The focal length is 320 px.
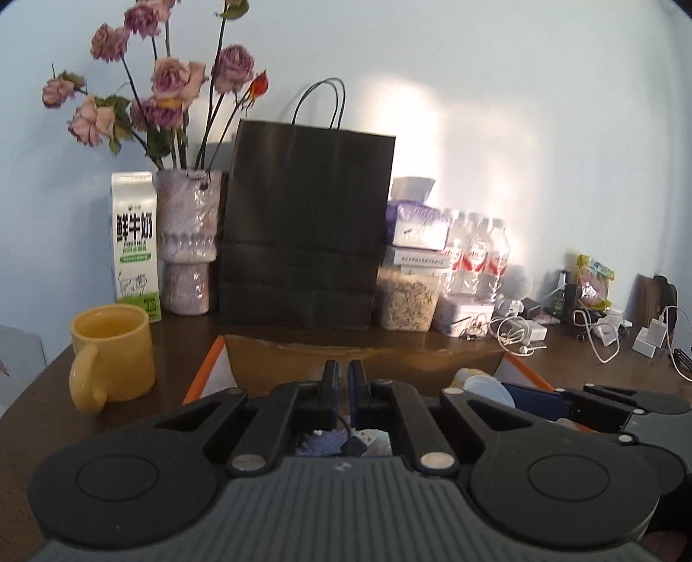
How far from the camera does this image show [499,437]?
0.209 ft

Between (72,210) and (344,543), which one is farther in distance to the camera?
(72,210)

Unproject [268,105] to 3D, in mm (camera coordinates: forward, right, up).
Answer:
(513, -138, 334)

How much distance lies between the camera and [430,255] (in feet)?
1.635

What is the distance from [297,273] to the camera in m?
0.507

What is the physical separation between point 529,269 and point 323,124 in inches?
23.16

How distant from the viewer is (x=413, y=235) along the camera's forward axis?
49.6 centimetres

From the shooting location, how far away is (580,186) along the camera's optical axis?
0.676m

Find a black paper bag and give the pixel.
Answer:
[307, 225]

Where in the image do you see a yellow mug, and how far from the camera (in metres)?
(113,354), 0.246 metres

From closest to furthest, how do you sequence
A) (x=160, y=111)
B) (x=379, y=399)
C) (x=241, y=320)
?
(x=379, y=399), (x=160, y=111), (x=241, y=320)

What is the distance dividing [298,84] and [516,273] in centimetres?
60.3

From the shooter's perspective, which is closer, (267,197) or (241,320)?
(267,197)

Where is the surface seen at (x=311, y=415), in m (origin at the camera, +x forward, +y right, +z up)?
(0.092, -0.010, -0.039)

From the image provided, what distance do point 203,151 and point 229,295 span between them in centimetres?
23.0

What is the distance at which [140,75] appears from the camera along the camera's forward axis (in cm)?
44.0

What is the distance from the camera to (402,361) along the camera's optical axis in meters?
0.335

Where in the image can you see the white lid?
(486, 389)

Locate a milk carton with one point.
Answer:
[133, 238]

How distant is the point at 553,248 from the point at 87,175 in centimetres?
111.1

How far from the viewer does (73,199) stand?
48.8 centimetres
